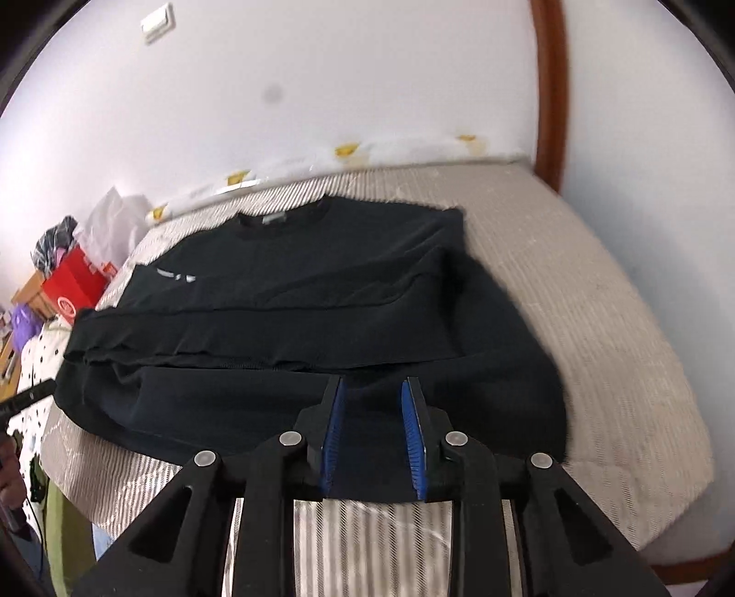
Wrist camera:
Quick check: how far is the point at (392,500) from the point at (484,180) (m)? around 0.498 meters
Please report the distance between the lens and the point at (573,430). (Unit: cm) around 15.6 centimeters
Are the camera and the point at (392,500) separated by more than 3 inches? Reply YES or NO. YES
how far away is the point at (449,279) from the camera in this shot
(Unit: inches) around 10.2 inches
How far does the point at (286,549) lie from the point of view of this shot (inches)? around 1.7 inches
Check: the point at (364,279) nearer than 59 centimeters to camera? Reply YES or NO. YES
